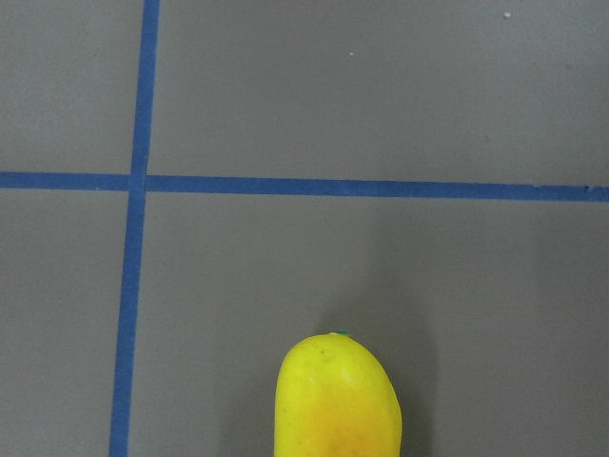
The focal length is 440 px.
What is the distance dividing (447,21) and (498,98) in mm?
57

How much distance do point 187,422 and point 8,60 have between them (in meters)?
0.237

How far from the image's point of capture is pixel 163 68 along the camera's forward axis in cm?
26.5

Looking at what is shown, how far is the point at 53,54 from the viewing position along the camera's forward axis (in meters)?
0.265

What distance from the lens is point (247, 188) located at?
0.258 metres

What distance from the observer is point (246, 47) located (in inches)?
10.57

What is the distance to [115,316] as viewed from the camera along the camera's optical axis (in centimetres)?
24.7

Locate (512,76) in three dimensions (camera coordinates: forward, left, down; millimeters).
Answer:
(270, -127, -94)

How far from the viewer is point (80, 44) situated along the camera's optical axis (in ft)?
0.874

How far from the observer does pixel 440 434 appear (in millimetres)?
243

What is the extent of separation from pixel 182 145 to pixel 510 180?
0.195 m

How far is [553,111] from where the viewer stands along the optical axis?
26.7cm

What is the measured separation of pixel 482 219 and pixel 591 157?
0.077 m

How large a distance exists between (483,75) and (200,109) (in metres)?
0.173

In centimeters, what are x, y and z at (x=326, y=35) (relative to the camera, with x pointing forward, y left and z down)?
(27.1, -1.3, -11.9)

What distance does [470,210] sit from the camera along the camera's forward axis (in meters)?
0.259

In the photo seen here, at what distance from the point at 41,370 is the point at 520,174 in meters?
0.294

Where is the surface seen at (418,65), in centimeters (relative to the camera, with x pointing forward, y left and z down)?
(26.9, -6.9, -10.1)
